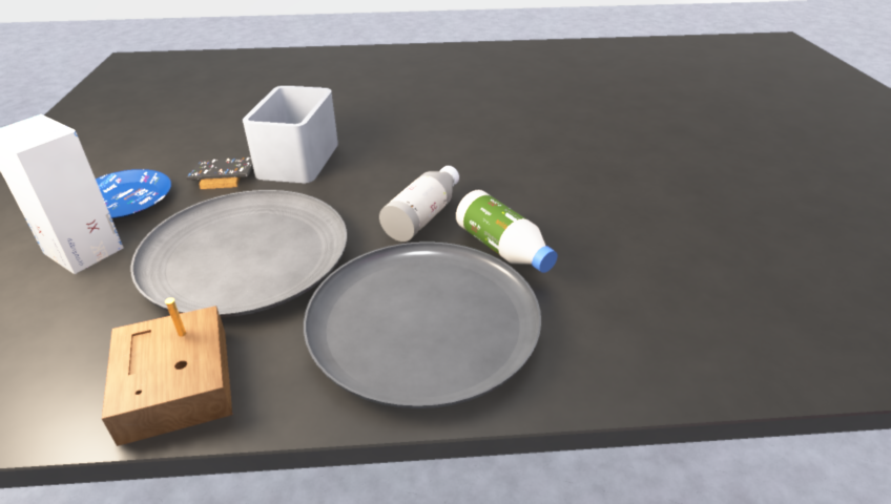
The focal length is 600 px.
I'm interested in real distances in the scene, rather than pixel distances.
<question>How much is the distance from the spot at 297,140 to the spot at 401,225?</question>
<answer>23 centimetres</answer>
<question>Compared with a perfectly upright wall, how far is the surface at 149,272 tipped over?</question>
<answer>71°</answer>
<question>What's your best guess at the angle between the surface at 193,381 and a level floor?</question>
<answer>0°</answer>
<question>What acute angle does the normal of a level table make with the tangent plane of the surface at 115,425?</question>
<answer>0°</answer>
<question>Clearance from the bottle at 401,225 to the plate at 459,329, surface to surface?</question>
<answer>2 centimetres</answer>
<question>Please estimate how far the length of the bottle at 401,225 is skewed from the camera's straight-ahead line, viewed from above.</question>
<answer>30°</answer>
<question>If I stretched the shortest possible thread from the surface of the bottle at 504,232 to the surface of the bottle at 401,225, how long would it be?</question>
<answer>3 centimetres</answer>
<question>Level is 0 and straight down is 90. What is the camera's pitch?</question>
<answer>37°</answer>
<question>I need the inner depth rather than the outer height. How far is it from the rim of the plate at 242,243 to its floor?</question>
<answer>2 centimetres</answer>
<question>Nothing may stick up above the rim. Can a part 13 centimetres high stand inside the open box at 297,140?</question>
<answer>No</answer>
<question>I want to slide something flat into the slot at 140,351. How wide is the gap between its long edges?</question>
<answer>2 centimetres</answer>
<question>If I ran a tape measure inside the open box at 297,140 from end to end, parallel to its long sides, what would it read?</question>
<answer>13 centimetres</answer>
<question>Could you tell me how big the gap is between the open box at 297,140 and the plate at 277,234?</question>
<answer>6 centimetres</answer>
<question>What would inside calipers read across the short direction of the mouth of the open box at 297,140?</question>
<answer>8 centimetres</answer>
